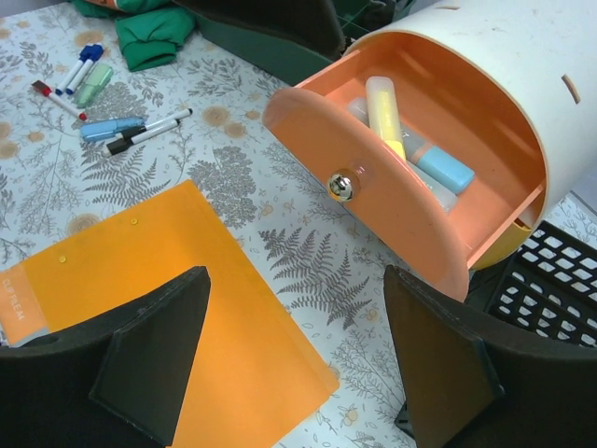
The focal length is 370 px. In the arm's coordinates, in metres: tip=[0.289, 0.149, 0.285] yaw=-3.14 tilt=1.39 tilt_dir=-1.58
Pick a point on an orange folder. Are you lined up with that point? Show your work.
Orange folder: at (259, 378)
Where the gripper would land if lowered straight down: (279, 373)
Offset right in the image ~ -0.020 m
Offset up in the image ~ -0.005 m
Image right, in the arm's axes = (cos(yaw), sin(yaw)) = (cos(-3.14), sin(-3.14)) = (-1.000, -0.002)
Image up, in the arm's axes = (-sin(yaw), cos(yaw)) = (0.002, -1.000)
Move = offset right * image right + offset up * image up = -0.020 * (-1.000, -0.002) + (-0.005) * (0.002, -1.000) = (0.020, 0.005) m
Goal = tip + move = (0.289, 0.149) + (0.020, 0.005) = (0.309, 0.154) m
Length of the move = sqrt(0.020**2 + 0.005**2) = 0.021 m
Lined up (within 0.02 m)? 0.021 >= 0.02, so no
